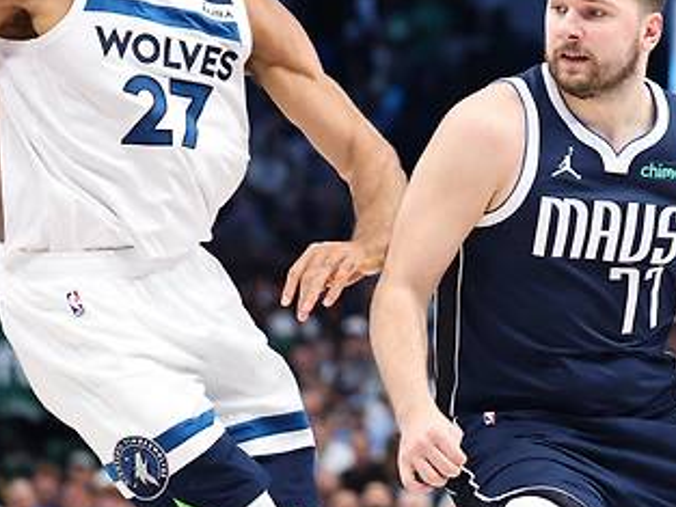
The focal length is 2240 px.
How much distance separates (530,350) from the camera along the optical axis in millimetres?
5306

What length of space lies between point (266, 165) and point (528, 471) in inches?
756

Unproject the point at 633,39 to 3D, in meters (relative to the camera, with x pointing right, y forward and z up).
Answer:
(0.71, 5.35, 0.51)

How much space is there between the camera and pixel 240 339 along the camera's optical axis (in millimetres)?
5700

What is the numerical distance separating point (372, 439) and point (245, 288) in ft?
17.5

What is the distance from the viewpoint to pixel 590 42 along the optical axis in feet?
17.4

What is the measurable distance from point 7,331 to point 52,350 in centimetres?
18

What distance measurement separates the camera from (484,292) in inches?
211

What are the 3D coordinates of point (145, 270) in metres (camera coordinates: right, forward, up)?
(-0.48, 5.68, -0.04)

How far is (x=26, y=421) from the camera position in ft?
59.0

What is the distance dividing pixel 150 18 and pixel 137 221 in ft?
1.68

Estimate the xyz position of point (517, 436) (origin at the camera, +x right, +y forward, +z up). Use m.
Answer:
(0.42, 5.24, -0.43)

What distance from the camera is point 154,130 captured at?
563 centimetres

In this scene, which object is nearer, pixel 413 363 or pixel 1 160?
pixel 413 363

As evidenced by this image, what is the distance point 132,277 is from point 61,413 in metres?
0.39

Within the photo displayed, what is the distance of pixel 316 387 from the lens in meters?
17.5

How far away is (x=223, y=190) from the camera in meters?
5.82

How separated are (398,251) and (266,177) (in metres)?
18.9

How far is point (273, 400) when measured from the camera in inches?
226
